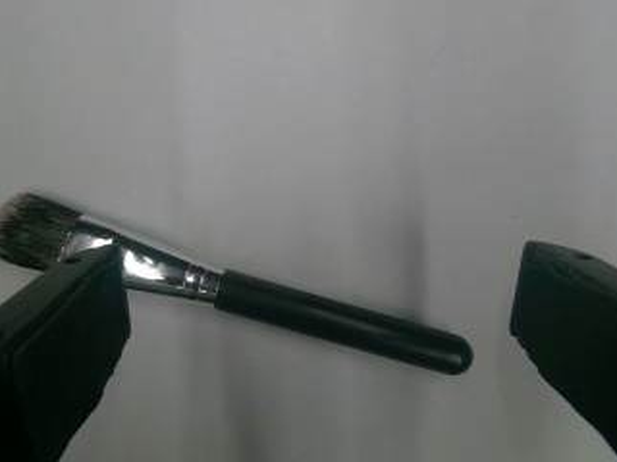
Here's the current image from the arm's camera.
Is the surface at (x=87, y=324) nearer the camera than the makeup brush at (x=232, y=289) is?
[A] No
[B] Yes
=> [B]
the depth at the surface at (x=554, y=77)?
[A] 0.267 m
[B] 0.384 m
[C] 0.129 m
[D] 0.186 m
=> [C]
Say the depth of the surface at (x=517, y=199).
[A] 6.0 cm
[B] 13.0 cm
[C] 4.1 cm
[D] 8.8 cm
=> [B]
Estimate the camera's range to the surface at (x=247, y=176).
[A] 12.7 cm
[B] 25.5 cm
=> [A]
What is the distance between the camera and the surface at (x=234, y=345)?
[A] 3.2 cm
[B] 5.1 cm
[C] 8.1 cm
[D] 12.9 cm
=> [D]
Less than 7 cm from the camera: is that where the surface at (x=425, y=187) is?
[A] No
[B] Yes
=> [A]
